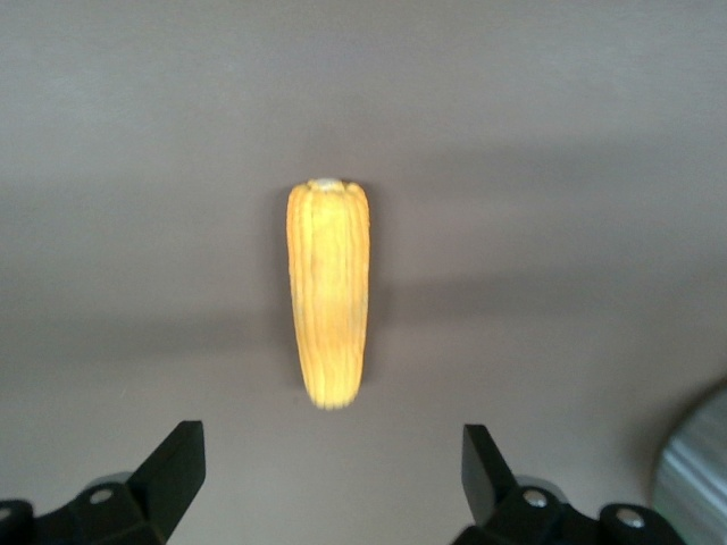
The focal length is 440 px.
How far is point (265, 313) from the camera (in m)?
0.316
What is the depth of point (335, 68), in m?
0.265
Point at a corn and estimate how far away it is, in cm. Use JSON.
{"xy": [329, 243], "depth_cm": 25.5}
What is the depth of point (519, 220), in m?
0.302
